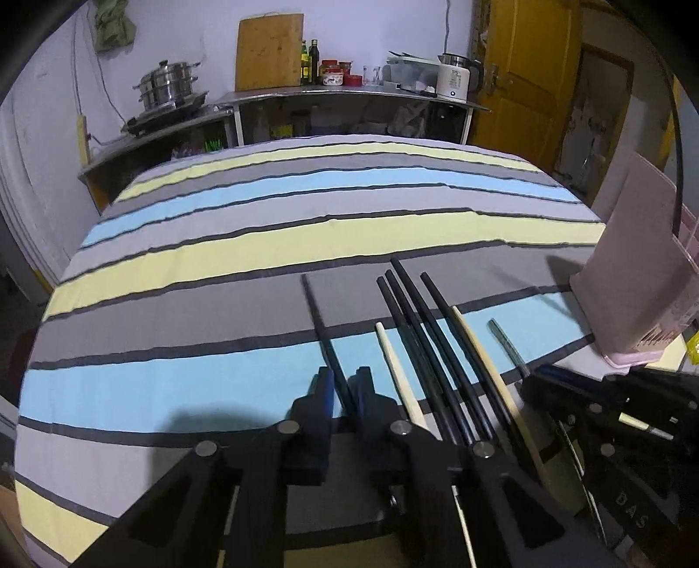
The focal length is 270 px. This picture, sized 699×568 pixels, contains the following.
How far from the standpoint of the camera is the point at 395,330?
0.146m

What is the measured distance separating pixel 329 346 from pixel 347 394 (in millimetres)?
28

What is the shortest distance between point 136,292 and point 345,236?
0.546ft

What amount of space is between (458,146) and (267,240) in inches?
16.07

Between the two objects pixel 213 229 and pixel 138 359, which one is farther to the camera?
pixel 213 229

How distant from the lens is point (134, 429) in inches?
3.90

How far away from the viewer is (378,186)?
0.248m

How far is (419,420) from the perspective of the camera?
0.114 meters

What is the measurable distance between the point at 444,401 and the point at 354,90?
1125 millimetres

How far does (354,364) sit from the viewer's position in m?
0.133

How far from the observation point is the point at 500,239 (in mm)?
205

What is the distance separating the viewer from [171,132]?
66.7 centimetres

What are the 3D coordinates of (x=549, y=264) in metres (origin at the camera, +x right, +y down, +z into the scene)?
(0.184, -0.037, 0.190)

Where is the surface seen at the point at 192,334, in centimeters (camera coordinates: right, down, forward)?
(-9.0, 1.7, 13.9)

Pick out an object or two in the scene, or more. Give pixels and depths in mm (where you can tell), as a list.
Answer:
- cutting board (268,53)
- striped cloth (261,244): 189 mm
- metal counter (350,93): 769 mm
- single black chopstick (316,319): 149 mm
- white kettle (456,77)
- steamer pot (168,84)

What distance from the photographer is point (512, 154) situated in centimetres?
119.3

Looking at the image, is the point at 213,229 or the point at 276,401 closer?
the point at 276,401

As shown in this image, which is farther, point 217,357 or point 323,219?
point 323,219
